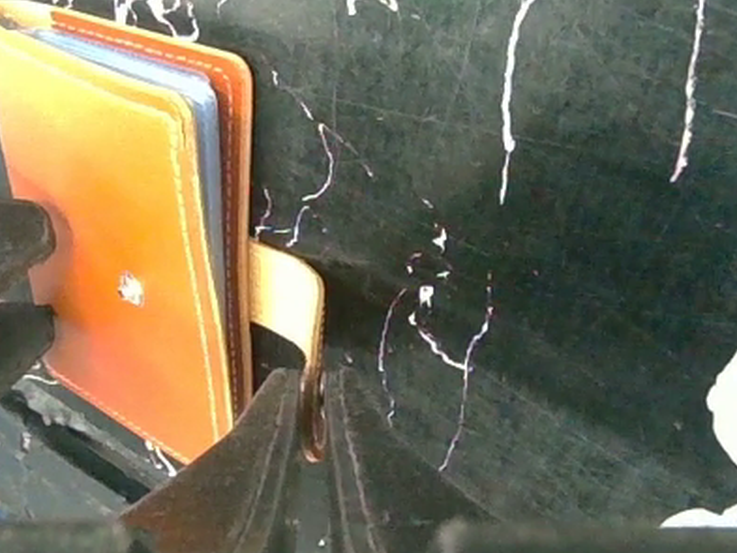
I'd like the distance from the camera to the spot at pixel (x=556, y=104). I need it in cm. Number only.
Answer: 13.5
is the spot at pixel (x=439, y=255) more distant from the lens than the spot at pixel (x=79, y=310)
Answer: No
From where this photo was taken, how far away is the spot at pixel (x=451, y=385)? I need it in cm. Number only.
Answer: 17.3
